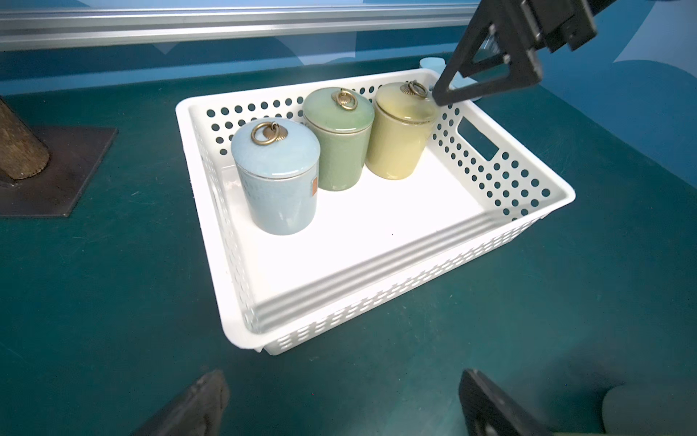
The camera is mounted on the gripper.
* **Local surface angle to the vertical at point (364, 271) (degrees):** 88
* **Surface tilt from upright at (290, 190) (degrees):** 1
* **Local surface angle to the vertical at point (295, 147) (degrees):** 76
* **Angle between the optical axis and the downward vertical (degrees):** 38
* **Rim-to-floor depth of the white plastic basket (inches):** 3.2
